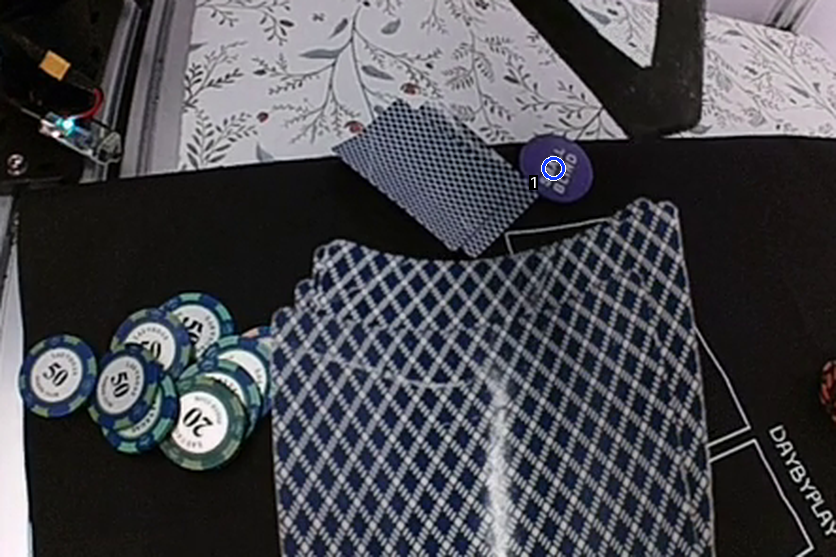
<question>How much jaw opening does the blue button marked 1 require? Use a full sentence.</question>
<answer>Width-wise, the blue button marked 1 comes in at 0.046 m.</answer>
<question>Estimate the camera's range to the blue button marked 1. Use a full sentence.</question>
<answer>In camera coordinates, the blue button marked 1 has a depth of 0.381 m.</answer>
